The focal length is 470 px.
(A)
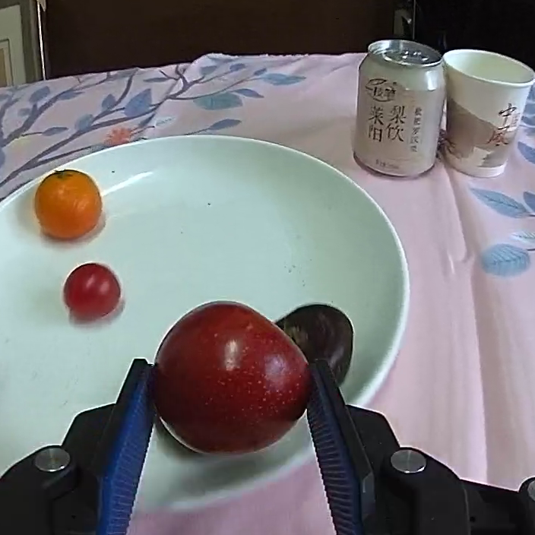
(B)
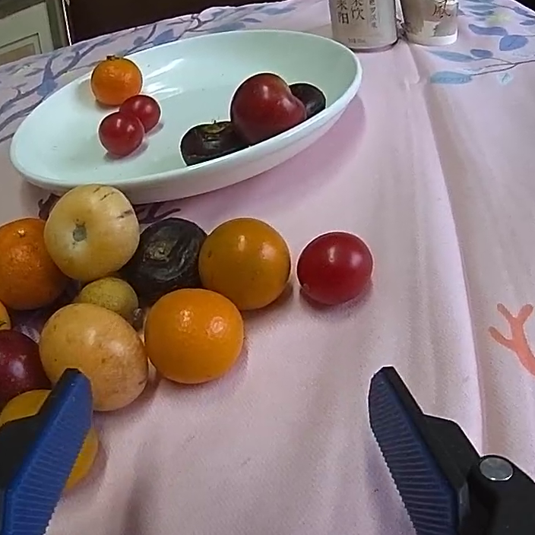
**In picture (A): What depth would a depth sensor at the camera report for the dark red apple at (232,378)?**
0.107 m, roughly.

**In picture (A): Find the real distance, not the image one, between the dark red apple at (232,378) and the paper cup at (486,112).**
Best guess: 0.284 m.

